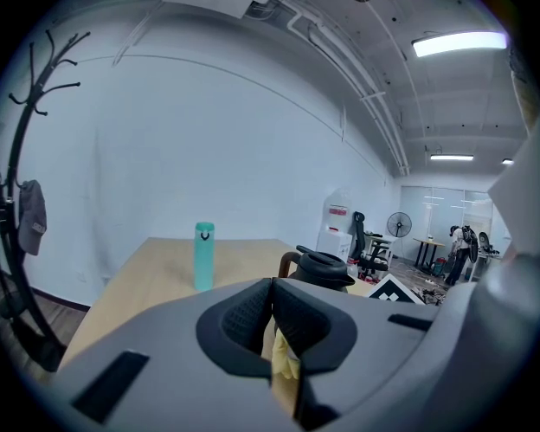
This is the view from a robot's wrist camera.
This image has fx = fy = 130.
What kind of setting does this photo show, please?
An indoor office or workshop
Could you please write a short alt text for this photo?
A wide-angle view from a gripper facing a wooden table against a white wall in a large indoor workspace.
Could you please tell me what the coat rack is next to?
The coat rack is next to the table, on its left side.
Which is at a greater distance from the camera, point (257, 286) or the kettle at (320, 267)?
The kettle at (320, 267)
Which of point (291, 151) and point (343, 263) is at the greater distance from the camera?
Point (291, 151)
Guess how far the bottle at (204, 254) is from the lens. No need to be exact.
About 38 cm
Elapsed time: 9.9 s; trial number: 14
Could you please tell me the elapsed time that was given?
The elapsed time given is 9.9 s.
